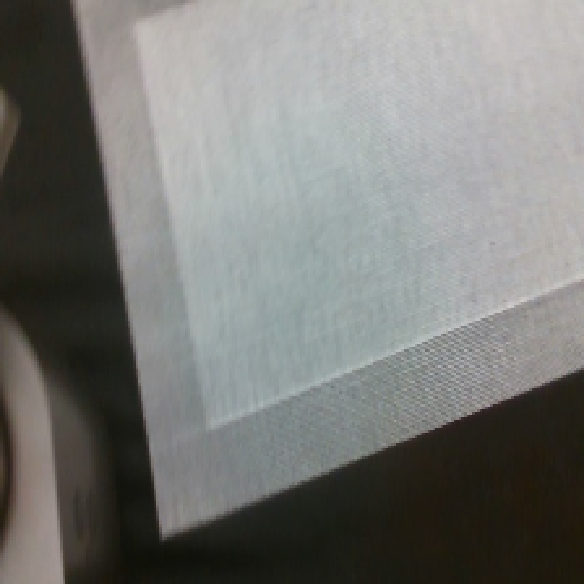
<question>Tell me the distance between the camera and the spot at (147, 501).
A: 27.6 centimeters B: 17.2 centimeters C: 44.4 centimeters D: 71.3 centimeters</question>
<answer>C</answer>
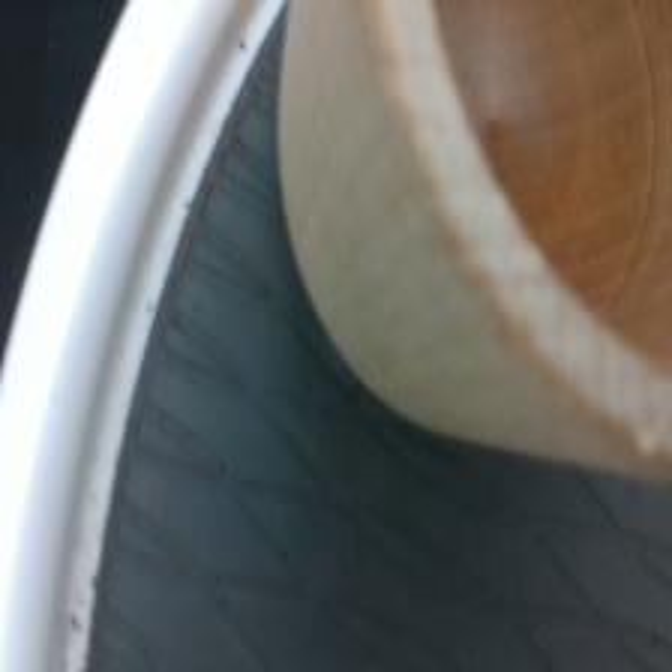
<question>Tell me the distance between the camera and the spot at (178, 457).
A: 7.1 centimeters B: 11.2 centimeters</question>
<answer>B</answer>
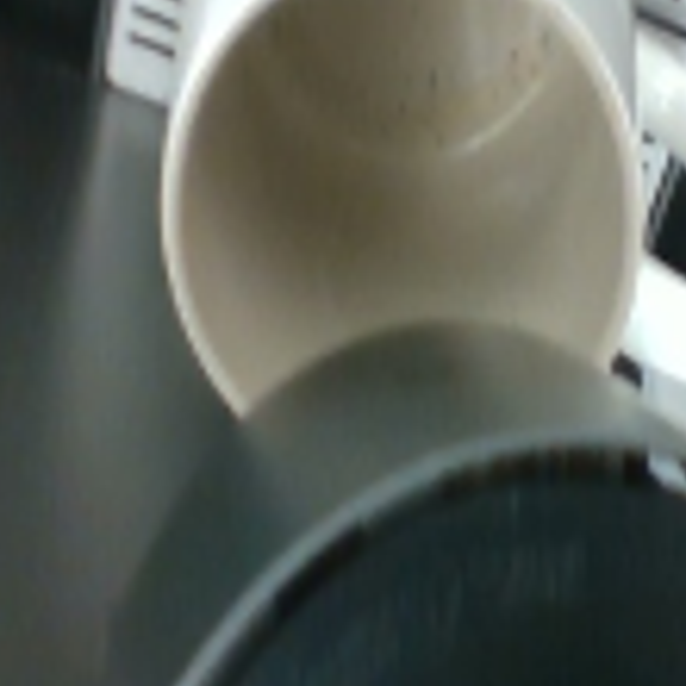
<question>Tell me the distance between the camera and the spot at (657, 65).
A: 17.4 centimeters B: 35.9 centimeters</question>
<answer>B</answer>
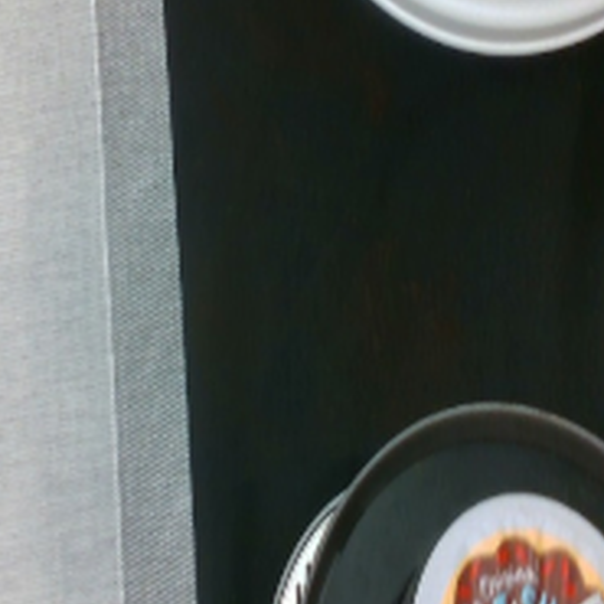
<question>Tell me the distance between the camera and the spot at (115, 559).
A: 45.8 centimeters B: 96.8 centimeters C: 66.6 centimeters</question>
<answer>A</answer>
